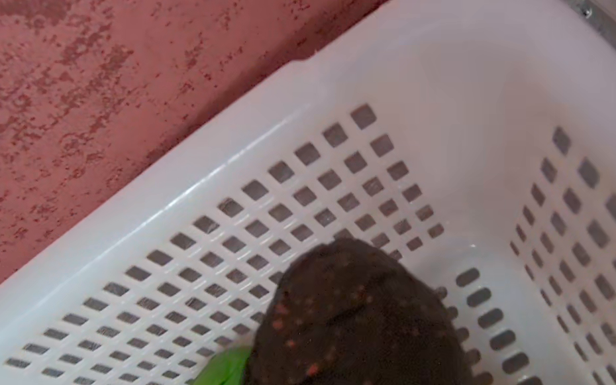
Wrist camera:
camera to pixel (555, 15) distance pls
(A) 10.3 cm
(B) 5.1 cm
(A)
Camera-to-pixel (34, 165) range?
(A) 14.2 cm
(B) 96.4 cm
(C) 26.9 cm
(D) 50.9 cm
(C)
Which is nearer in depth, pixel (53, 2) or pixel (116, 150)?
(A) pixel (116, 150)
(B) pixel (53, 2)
(B)
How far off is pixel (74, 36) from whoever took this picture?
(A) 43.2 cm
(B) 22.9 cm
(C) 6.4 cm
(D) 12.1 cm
(B)
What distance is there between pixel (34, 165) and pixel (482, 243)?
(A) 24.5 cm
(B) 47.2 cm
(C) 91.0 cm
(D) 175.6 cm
(A)
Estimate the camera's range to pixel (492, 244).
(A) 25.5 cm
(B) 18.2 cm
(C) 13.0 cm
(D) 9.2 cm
(B)
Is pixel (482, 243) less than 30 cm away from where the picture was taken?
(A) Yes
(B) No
(A)
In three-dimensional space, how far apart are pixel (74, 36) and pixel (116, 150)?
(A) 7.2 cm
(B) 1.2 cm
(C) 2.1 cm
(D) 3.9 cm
(A)
